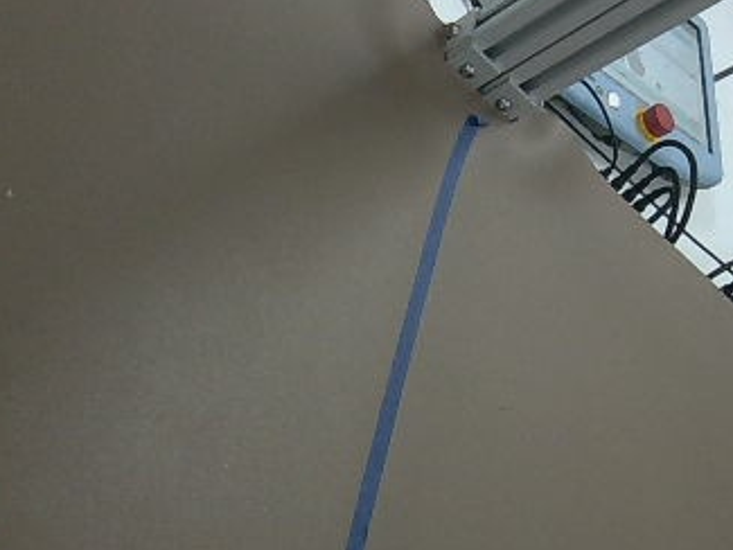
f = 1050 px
Query: which is deeper point (46, 213) or point (440, 357)
Format: JSON
Result: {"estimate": "point (440, 357)"}
Query: At what distance from the camera does point (524, 402) appear? Answer in m. Format: JSON
Result: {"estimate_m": 0.582}
Query: distance point (5, 352) and point (549, 397)
Answer in m. Format: JSON
Result: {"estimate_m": 0.310}
Query: Camera-to-point (5, 352) range? Answer in m. Format: JSON
Result: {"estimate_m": 0.402}
